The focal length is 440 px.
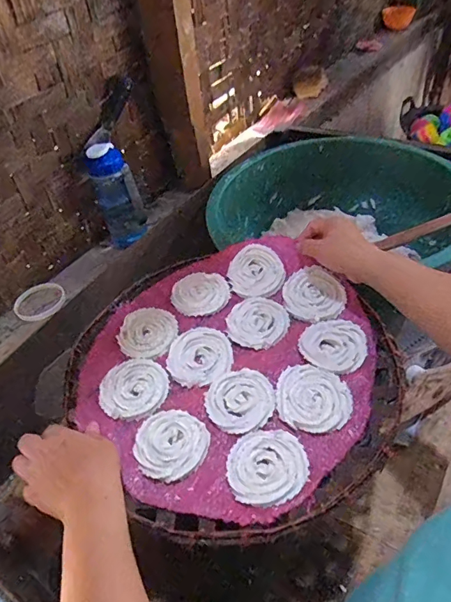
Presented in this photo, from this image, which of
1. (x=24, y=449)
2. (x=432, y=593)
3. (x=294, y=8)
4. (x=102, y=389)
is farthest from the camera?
(x=294, y=8)

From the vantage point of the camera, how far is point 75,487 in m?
0.36

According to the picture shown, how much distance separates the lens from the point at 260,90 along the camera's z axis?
1.20m

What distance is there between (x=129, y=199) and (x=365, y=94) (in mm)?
981

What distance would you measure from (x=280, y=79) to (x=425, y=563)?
4.029ft

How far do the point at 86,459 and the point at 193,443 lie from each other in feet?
0.36

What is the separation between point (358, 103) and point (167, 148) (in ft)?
2.61

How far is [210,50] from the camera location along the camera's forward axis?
38.09 inches

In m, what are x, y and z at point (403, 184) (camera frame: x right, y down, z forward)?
(0.346, -0.227, 0.861)

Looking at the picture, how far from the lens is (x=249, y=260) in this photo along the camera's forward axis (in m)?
0.61

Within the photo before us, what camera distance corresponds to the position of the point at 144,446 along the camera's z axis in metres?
0.45

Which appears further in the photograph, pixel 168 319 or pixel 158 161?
pixel 158 161

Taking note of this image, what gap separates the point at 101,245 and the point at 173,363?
1.489 feet

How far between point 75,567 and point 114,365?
251 mm

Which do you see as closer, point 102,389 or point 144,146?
point 102,389

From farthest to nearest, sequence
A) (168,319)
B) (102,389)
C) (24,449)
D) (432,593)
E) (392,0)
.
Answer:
(392,0) > (168,319) > (102,389) > (24,449) > (432,593)

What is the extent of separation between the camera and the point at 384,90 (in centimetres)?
150.6

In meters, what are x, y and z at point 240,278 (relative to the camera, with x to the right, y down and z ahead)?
(0.021, -0.031, 0.606)

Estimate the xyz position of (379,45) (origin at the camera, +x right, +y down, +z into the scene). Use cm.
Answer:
(49.5, -82.2, 142.5)

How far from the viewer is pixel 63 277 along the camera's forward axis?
86.0cm

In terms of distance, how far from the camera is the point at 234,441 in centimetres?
45.0

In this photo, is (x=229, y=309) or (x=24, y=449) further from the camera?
(x=229, y=309)

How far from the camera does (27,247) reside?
780mm
